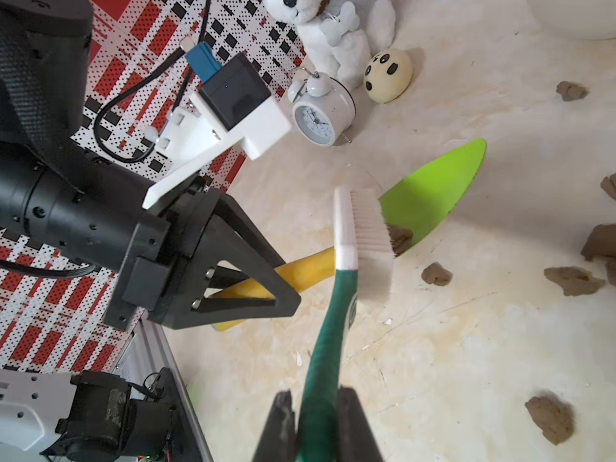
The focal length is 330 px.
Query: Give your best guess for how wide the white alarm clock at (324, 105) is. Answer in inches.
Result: Close to 3.7 in.
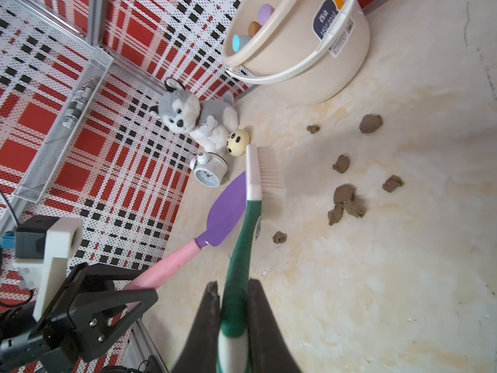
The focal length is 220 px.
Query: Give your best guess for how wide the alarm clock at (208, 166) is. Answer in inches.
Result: Close to 3.7 in.
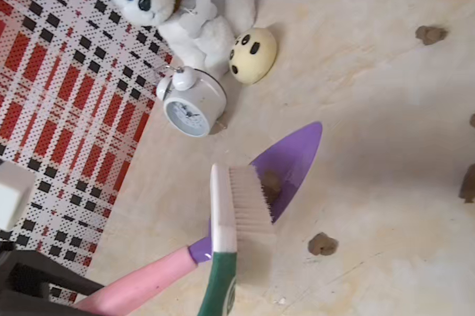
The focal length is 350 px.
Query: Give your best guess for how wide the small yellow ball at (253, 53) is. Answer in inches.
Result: Close to 2.2 in.
